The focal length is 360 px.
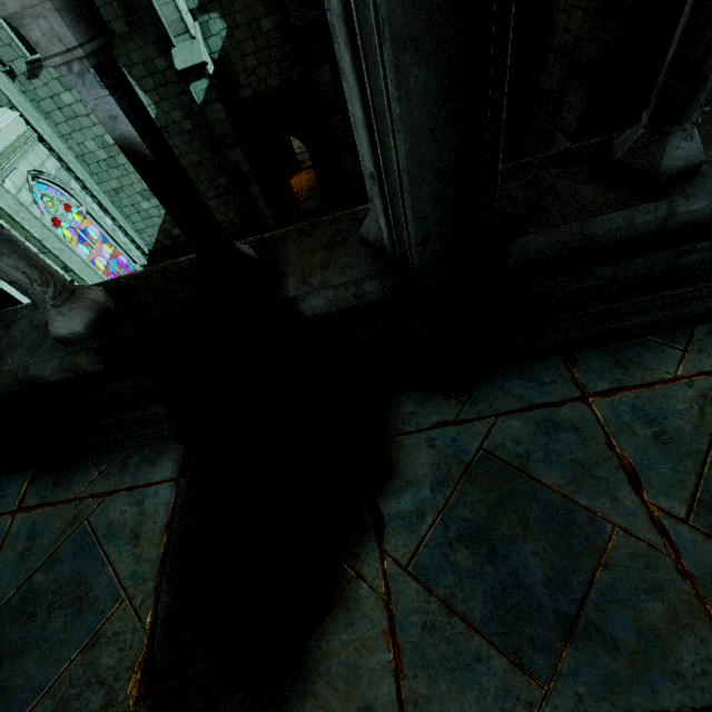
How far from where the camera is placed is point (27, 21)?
3.46 feet

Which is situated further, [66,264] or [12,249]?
[66,264]

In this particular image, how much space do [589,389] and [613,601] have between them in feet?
3.61

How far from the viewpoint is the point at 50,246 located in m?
9.79

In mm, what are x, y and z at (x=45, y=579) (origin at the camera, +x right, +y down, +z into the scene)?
(-2033, 1459, 2328)

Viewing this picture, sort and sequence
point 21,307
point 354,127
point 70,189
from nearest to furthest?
point 354,127 → point 21,307 → point 70,189

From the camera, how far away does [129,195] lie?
40.4 feet

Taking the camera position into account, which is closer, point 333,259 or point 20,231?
point 333,259

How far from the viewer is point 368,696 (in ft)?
5.35

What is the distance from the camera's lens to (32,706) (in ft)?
6.33

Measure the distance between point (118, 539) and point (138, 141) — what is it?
7.83ft

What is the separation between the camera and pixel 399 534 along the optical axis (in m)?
1.98

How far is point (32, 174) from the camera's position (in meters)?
10.1

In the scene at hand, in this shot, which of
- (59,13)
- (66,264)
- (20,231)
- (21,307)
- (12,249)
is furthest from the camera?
(66,264)

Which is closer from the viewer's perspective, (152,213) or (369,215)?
(369,215)

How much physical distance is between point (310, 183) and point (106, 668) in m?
15.5

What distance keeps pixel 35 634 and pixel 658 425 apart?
3.84 metres

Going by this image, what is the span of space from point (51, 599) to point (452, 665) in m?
2.44

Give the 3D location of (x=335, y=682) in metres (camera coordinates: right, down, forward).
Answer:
(-0.10, 1.55, 1.69)

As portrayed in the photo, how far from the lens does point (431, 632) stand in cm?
171

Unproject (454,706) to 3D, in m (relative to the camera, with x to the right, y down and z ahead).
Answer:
(0.43, 1.52, 1.55)

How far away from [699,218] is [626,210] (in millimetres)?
344

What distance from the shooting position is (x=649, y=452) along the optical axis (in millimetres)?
1917
